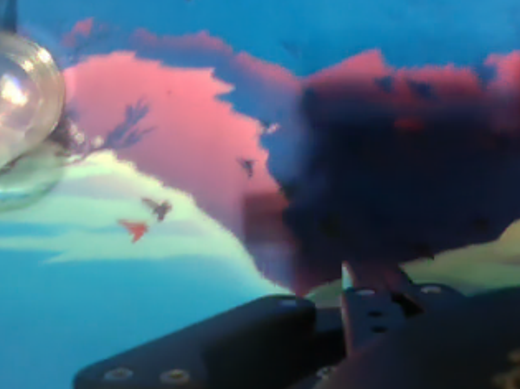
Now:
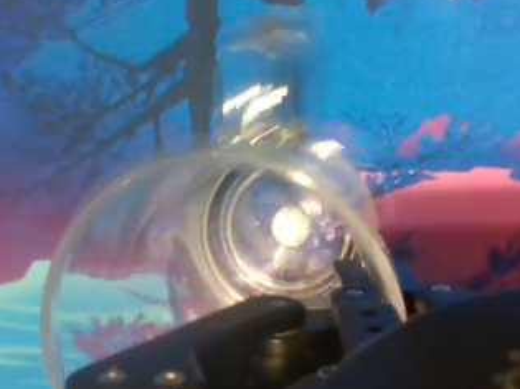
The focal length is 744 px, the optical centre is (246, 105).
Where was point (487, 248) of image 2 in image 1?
[125, 105]
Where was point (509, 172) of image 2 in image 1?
[134, 53]
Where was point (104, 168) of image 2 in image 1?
out of view
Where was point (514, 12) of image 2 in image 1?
out of view
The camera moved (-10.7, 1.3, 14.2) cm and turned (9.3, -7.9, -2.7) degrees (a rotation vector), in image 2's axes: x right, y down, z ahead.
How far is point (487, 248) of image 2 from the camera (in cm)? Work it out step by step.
In image 1: (125, 105)
Lens distortion: small
Without the rotation = (125, 105) rotated by (-9.3, 7.9, 2.7) degrees = (225, 223)
Parallax in x = 225 - 487 = -262 px
Pixels from centre = 225 - 246 = -21 px
Depth = (focal length · move right - pixels from centre · move ahead) / parallax = (744 · (-10.7) - (-21) · 14.2) / (-262) = (-7960.8 - (-298.2)) / (-262) = -7662.6 / (-262) = 29.2 cm
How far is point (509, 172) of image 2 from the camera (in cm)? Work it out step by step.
In image 1: (134, 53)
Lens distortion: small
Without the rotation = (134, 53) rotated by (-9.3, 7.9, 2.7) degrees = (237, 171)
Parallax in x = 237 - 509 = -272 px
Pixels from centre = 237 - 246 = -9 px
Depth = (focal length · move right - pixels from centre · move ahead) / parallax = (744 · (-10.7) - (-9) · 14.2) / (-272) = (-7960.8 - (-127.8)) / (-272) = -7833 / (-272) = 28.8 cm
